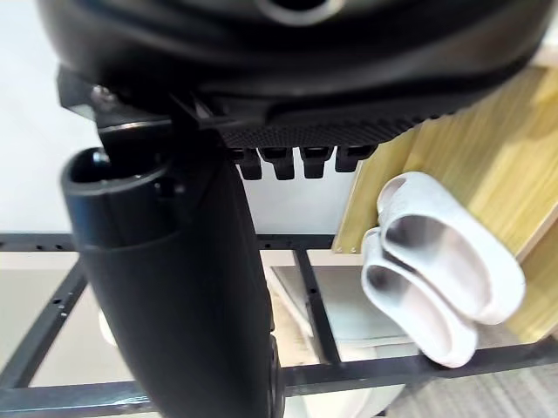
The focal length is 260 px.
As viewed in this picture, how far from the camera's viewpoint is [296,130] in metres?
0.061

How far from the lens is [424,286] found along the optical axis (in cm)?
32.9

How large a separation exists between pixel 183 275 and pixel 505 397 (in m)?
1.001

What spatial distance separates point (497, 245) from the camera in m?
0.254

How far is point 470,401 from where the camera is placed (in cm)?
78.6

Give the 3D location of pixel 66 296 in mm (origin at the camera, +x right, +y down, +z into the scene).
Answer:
(-291, 113, 351)

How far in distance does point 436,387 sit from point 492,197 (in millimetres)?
938

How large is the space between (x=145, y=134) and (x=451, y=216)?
1.052 ft

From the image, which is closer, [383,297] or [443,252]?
[443,252]

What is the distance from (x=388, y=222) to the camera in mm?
353

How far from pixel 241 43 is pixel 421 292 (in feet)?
1.251

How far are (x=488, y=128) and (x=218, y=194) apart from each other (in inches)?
13.93

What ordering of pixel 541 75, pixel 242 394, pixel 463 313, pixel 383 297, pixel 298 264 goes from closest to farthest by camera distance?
pixel 242 394 < pixel 541 75 < pixel 463 313 < pixel 383 297 < pixel 298 264

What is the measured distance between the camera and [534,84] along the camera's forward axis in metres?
0.247

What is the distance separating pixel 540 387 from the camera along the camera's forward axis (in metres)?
0.603

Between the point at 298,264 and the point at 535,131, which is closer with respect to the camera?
the point at 535,131

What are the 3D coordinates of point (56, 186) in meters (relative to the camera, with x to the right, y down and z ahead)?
(-0.328, -0.037, 0.377)

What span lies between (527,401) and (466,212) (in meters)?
0.698

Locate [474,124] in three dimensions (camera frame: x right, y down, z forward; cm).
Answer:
(22.7, -10.6, 31.4)

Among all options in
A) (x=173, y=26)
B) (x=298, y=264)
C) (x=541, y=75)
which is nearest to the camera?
(x=173, y=26)

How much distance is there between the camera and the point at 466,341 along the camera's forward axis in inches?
11.08

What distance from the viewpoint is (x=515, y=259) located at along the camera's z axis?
0.263 meters

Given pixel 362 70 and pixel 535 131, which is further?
pixel 535 131
